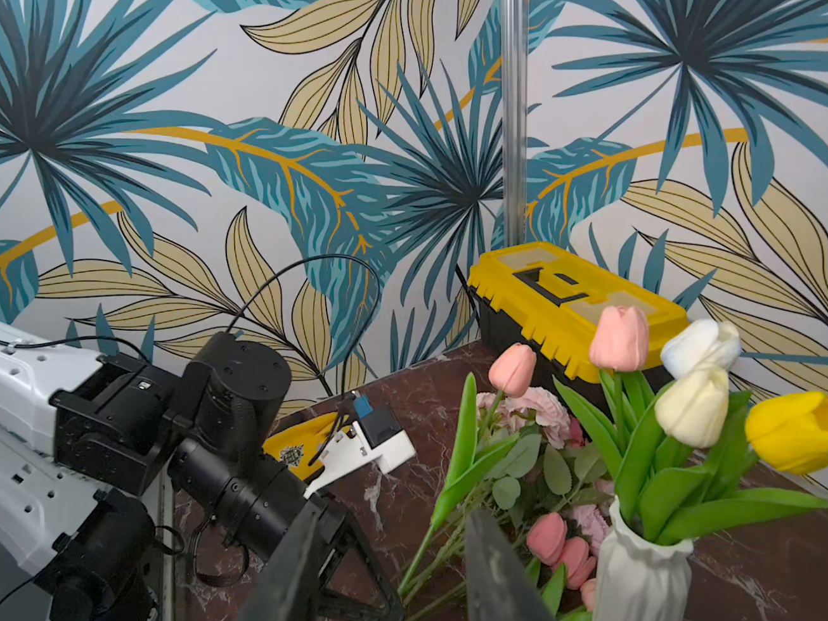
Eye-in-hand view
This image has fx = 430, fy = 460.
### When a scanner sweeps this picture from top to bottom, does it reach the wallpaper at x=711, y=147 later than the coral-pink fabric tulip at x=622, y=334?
no

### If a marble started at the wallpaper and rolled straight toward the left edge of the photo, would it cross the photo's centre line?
yes

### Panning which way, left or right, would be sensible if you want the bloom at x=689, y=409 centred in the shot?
right

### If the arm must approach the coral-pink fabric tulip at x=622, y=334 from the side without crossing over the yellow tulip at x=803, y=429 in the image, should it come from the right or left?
left

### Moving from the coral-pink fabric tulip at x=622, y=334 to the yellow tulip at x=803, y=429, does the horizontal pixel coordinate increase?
yes

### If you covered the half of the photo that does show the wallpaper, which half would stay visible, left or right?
left

